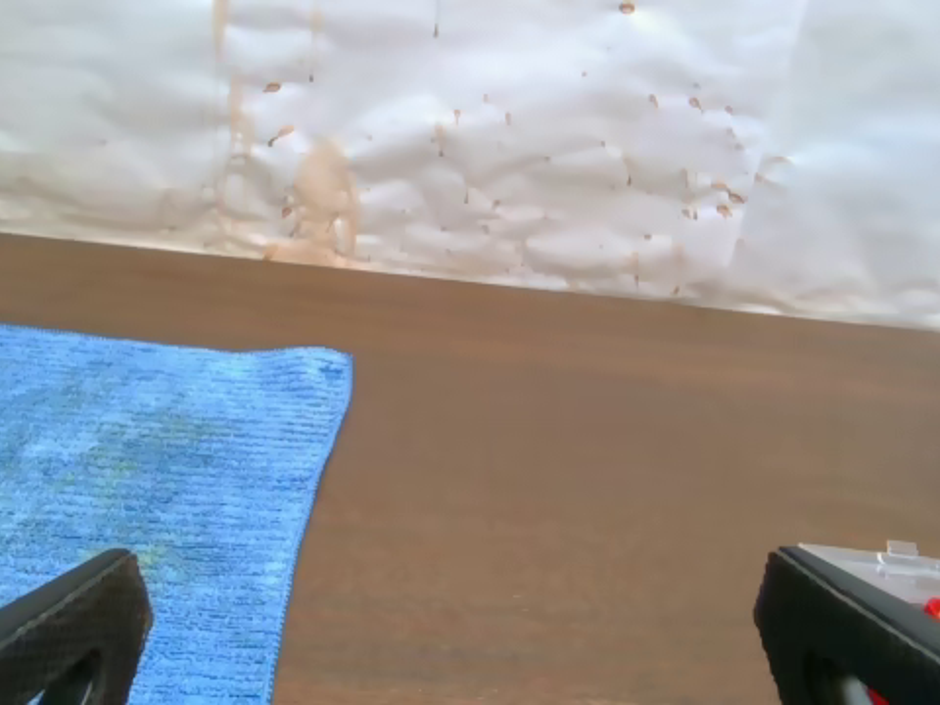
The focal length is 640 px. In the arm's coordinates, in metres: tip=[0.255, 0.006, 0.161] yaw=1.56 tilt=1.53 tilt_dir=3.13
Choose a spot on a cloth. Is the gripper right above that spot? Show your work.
Cloth: at (34, 447)
Going straight down, the gripper lands: below the image
Gap right in the image ~ -0.221 m
Gap up in the image ~ 0.198 m
Image right, in the arm's axes = (cos(yaw), sin(yaw)) = (cos(1.56), sin(1.56)) = (0.011, 1.000)
Image up, in the arm's axes = (-sin(yaw), cos(yaw)) = (-1.000, 0.011)
Move = gap right * image right + gap up * image up = -0.221 * (0.011, 1.000) + 0.198 * (-1.000, 0.011) = (-0.200, -0.219) m
Target = tip + move = (0.255, 0.006) + (-0.200, -0.219) = (0.055, -0.213) m
Length of the move = sqrt((-0.200)**2 + (-0.219)**2) = 0.297 m
Lined up (within 0.02 m)? 0.297 >= 0.02, so no
